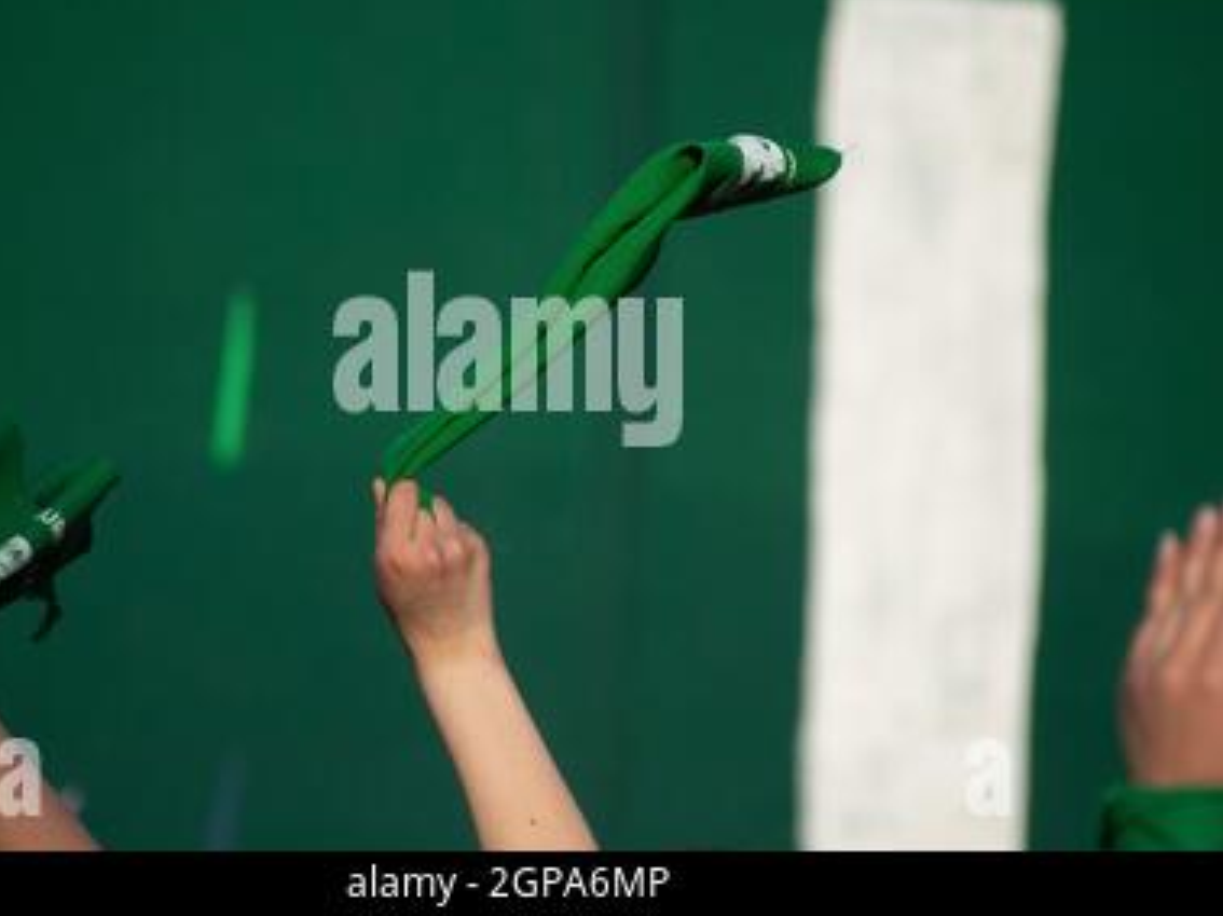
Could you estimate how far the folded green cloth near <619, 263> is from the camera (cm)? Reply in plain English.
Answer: The folded green cloth near <619, 263> appears at a camera distance of 198.1 centimeters.
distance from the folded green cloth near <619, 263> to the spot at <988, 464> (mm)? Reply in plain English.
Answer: The actual distance between the folded green cloth near <619, 263> and the spot at <988, 464> is close to 702 millimeters.
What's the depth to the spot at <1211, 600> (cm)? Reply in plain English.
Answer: Along the camera's viewing axis, the spot at <1211, 600> is 149.4 centimeters out.
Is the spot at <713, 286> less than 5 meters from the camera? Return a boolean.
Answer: true
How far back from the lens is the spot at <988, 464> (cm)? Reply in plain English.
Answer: Looking through the camera, the spot at <988, 464> is about 258.2 centimeters away.
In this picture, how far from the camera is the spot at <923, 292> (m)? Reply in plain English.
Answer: The depth of the spot at <923, 292> is 2.571 meters.
